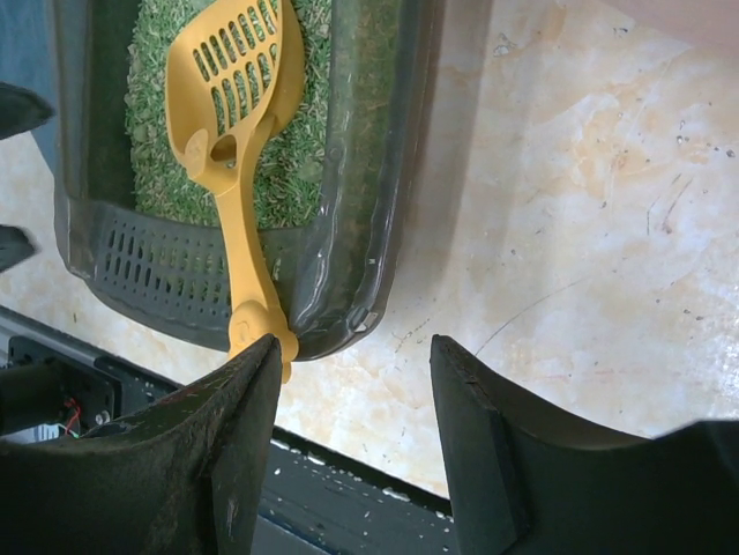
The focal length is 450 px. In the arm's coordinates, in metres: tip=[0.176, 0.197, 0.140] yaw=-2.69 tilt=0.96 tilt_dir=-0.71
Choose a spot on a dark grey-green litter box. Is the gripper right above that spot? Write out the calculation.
Dark grey-green litter box: at (157, 271)
Spot straight below the gripper: (472, 312)
Error right in the picture ≈ -0.174 m
Error up in the picture ≈ 0.022 m
Picture right, in the arm's axes = (cos(yaw), sin(yaw)) = (cos(-2.69), sin(-2.69)) = (-0.900, -0.436)
Picture up, in the arm's axes = (-sin(yaw), cos(yaw)) = (0.436, -0.900)
Move = error right * picture right + error up * picture up = -0.174 * (-0.900, -0.436) + 0.022 * (0.436, -0.900) = (0.166, 0.056) m
Target = tip + move = (0.176, 0.197) + (0.166, 0.056) = (0.342, 0.253) m
Distance to move = sqrt(0.166^2 + 0.056^2) = 0.175 m
Lined up (within 0.02 m)? 0.175 >= 0.02, so no
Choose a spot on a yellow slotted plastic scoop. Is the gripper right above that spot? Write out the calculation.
Yellow slotted plastic scoop: at (234, 63)
Spot straight below the gripper: (472, 312)
Error right in the picture ≈ -0.144 m
Error up in the picture ≈ 0.157 m
Picture right, in the arm's axes = (cos(yaw), sin(yaw)) = (cos(-2.69), sin(-2.69)) = (-0.900, -0.436)
Picture up, in the arm's axes = (-sin(yaw), cos(yaw)) = (0.436, -0.900)
Move = error right * picture right + error up * picture up = -0.144 * (-0.900, -0.436) + 0.157 * (0.436, -0.900) = (0.198, -0.079) m
Target = tip + move = (0.176, 0.197) + (0.198, -0.079) = (0.374, 0.118) m
Distance to move = sqrt(0.198^2 + (-0.079)^2) = 0.213 m
Lined up (within 0.02 m)? 0.213 >= 0.02, so no
